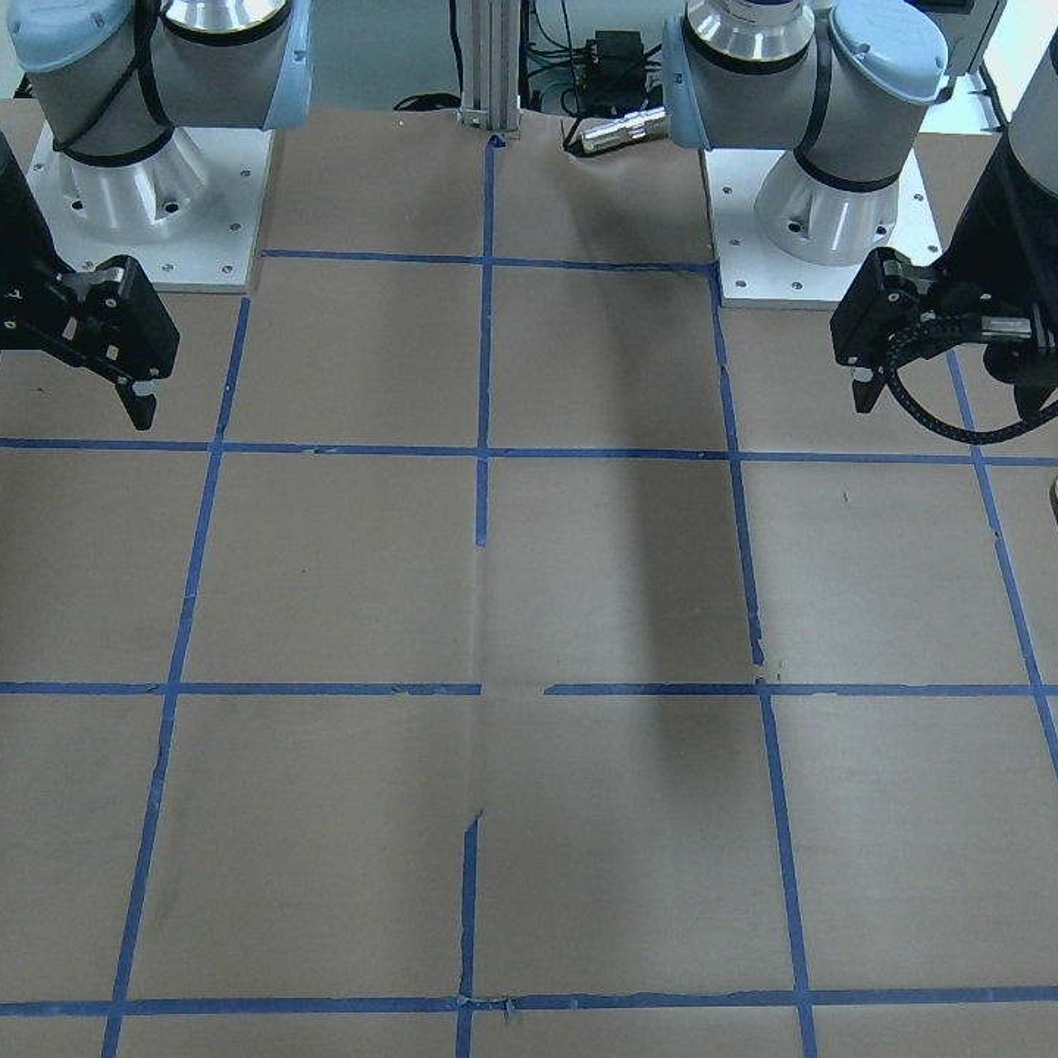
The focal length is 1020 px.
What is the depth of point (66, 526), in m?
0.910
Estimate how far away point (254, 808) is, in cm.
79.7
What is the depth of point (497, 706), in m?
0.842
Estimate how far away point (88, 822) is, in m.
0.783
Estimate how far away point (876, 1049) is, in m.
0.732
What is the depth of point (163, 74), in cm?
91.3
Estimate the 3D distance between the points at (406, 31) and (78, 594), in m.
1.876
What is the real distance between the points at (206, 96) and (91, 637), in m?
0.493
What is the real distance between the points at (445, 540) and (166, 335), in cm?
43.0
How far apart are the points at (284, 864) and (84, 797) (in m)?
0.169
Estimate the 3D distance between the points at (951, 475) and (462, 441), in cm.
47.1
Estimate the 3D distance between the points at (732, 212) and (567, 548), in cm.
45.8
